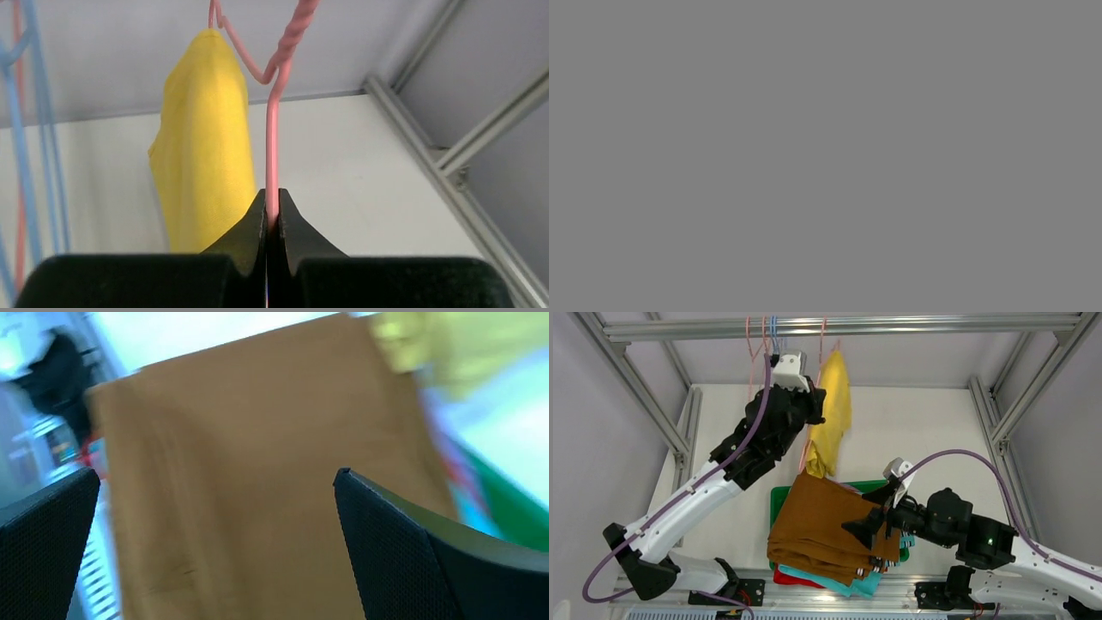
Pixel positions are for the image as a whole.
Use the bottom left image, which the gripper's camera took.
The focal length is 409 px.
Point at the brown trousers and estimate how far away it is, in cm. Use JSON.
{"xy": [247, 425], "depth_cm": 31.8}
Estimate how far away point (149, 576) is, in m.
0.258
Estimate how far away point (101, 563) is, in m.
0.451
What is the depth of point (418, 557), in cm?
8.7
